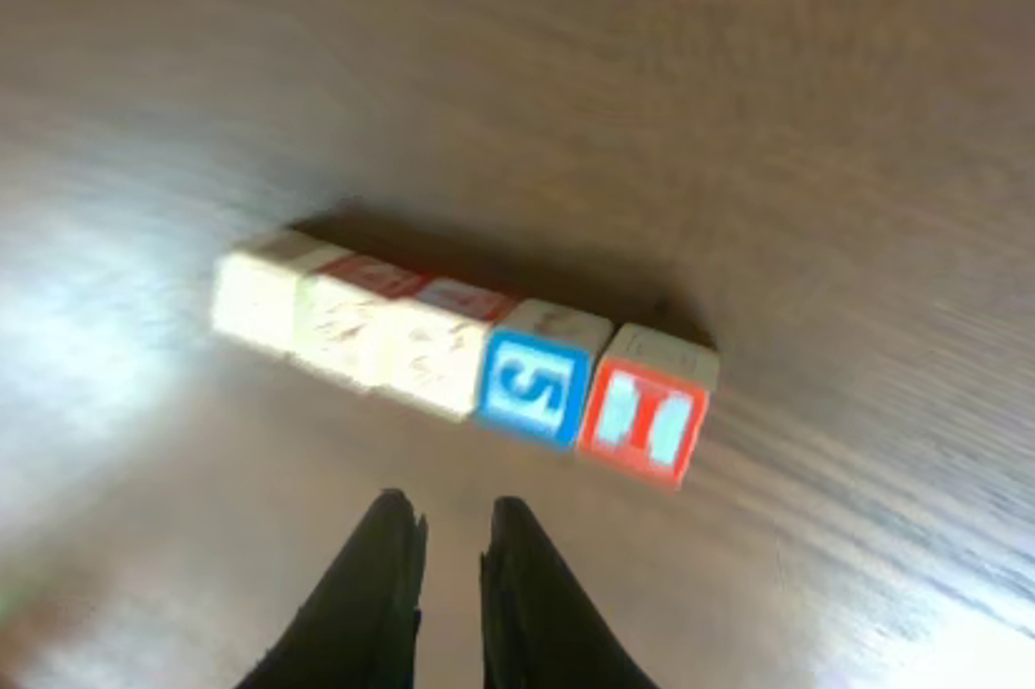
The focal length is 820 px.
Q1. How wide should I open the fingers to get around the cube at <545, 341>? Report lengths in inches. A rough figure will do.
A1. 1 inch.

Q2. The cube at <545, 341> and the pale wooden block at <261, 274>: distance? Report lengths in inches. A rough figure will do.
A2. 4 inches.

